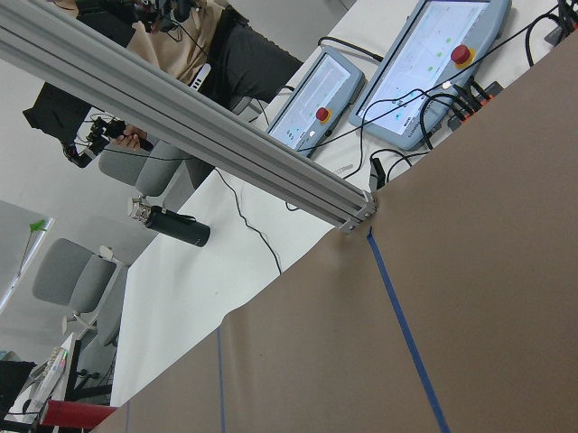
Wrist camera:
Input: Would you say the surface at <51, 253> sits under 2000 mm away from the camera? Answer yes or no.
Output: no
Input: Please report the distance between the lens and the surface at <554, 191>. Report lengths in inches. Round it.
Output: around 17 in
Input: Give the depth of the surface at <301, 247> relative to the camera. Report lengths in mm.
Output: around 903 mm
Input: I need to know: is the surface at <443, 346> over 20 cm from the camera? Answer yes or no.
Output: yes
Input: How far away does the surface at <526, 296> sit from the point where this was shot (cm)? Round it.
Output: around 42 cm
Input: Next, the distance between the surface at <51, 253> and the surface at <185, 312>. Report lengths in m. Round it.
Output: around 1.92 m
